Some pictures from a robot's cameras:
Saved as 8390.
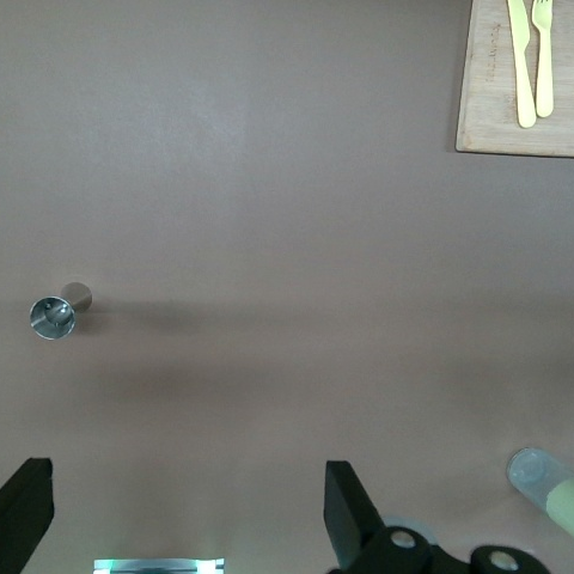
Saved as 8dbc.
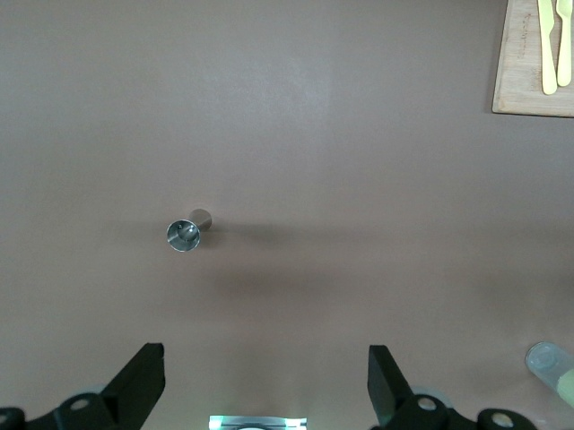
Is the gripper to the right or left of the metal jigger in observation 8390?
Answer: right
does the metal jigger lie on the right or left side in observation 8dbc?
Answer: left
